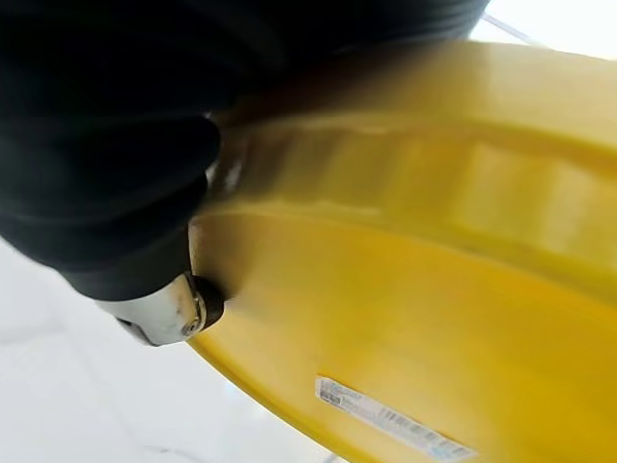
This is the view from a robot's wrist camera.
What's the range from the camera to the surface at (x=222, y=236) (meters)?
0.100
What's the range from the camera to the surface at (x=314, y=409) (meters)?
0.172
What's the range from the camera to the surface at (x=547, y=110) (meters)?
0.055
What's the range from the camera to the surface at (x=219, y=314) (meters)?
0.125
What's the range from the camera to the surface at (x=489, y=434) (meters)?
0.134
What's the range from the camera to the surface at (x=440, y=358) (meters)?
0.112
